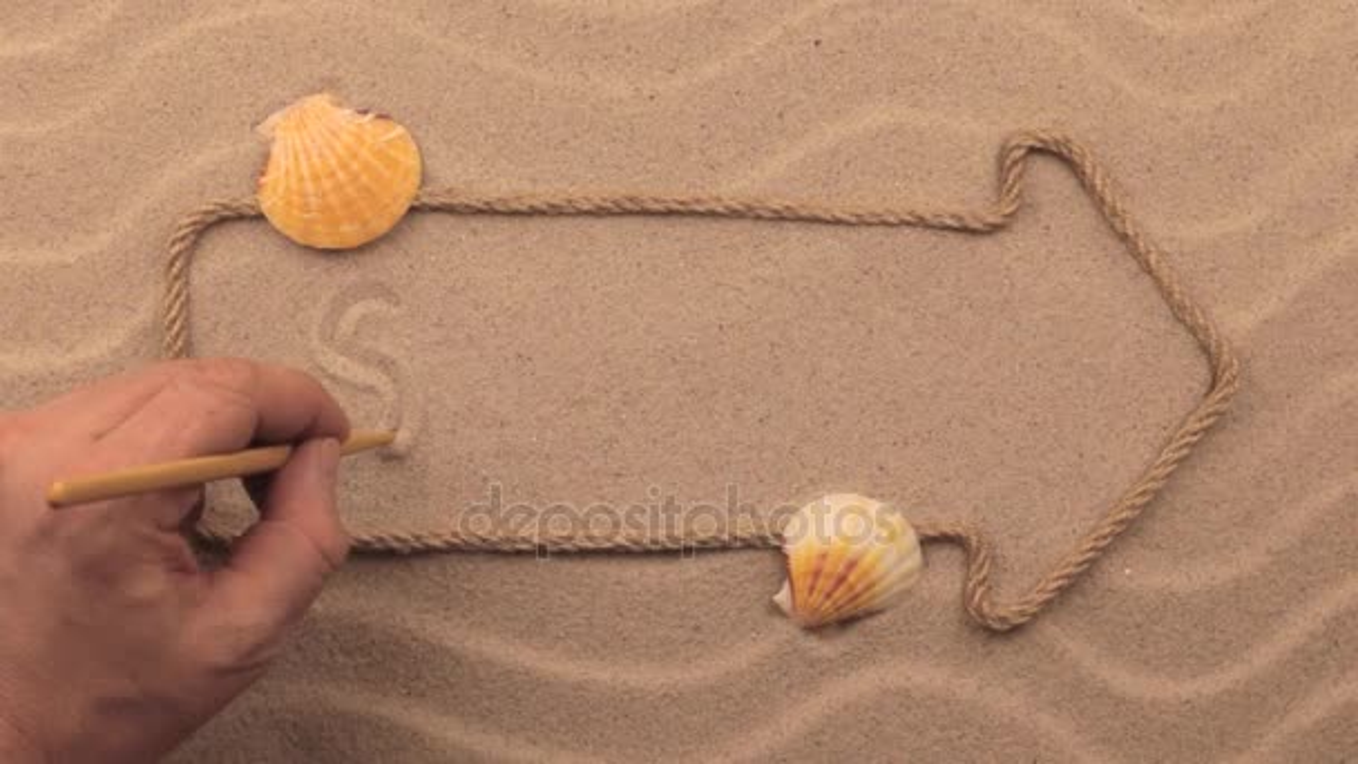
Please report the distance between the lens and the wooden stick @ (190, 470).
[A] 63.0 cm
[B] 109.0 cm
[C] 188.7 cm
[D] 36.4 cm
[A] 63.0 cm
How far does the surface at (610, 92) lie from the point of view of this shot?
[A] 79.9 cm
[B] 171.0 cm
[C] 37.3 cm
[A] 79.9 cm
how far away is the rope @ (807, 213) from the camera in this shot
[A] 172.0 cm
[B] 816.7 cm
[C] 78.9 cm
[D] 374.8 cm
[C] 78.9 cm
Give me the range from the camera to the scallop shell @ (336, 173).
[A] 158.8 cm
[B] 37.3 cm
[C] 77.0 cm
[C] 77.0 cm
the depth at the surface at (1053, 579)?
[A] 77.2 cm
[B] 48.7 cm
[A] 77.2 cm
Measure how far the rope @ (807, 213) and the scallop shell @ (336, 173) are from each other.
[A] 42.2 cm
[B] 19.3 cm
[B] 19.3 cm
